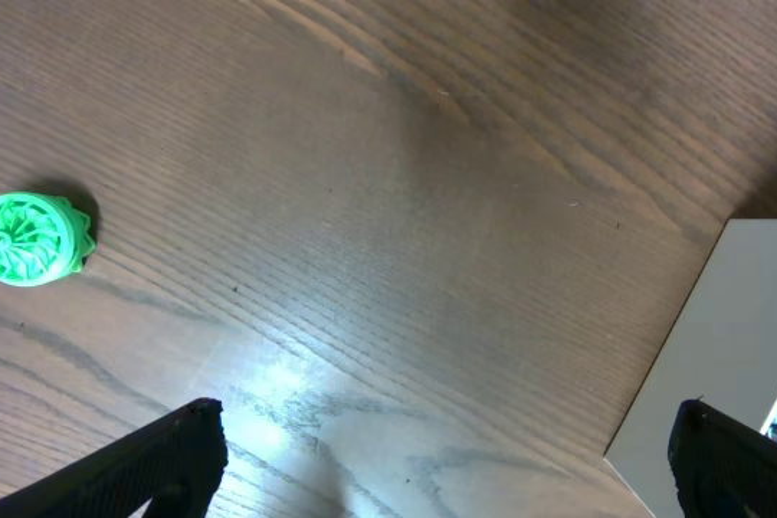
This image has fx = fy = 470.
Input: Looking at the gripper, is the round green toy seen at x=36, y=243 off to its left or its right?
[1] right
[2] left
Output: [2]
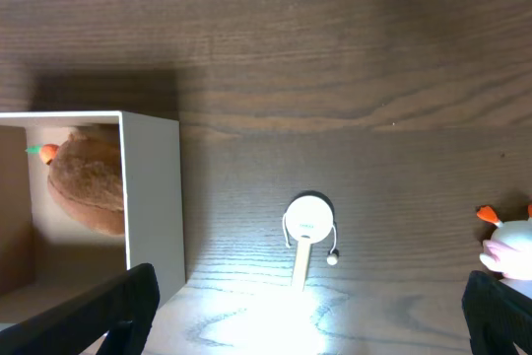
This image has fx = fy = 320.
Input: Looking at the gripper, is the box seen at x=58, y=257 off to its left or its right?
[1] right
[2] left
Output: [2]
